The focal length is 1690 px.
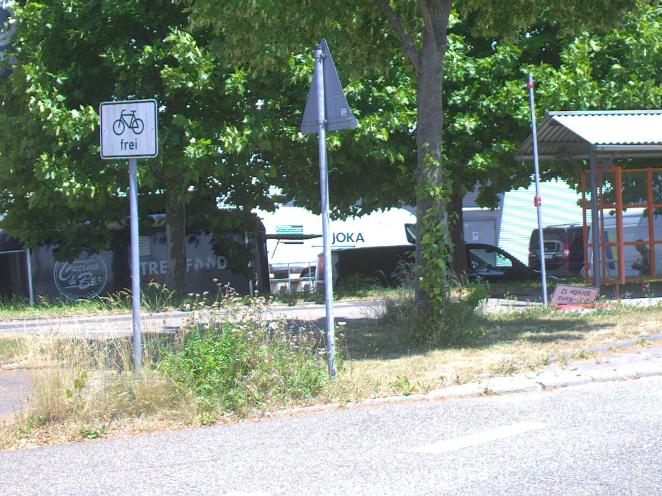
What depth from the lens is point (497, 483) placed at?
9.38 metres

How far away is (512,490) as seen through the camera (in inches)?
358

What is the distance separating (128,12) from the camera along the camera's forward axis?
80.5 feet

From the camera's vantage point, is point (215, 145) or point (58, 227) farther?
point (58, 227)

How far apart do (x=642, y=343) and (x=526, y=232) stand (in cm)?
4184

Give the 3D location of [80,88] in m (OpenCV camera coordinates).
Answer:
(-3.94, -2.49, 26.65)

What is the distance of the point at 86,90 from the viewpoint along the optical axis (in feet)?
87.1

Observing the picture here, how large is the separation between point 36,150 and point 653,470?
65.9 ft

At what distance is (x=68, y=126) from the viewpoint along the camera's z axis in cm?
2452

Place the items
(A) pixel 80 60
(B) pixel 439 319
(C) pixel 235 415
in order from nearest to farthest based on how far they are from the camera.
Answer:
(C) pixel 235 415 → (B) pixel 439 319 → (A) pixel 80 60

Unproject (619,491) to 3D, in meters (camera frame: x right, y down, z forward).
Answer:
(1.54, 1.29, 9.04)

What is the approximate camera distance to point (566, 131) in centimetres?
2556

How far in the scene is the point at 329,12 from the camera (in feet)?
54.9

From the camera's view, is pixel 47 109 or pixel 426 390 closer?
pixel 426 390

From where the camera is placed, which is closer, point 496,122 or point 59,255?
point 496,122

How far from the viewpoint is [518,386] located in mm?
13334

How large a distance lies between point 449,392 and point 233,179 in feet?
54.5

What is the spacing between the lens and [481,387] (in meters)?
13.5

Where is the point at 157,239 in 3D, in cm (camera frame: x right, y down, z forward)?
(-315, -16, 3072)

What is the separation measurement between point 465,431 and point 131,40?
49.8 feet

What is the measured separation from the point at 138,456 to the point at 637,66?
56.9 feet

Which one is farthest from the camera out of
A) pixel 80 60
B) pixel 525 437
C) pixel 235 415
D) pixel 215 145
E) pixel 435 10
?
pixel 80 60

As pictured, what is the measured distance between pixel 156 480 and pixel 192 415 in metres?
2.53
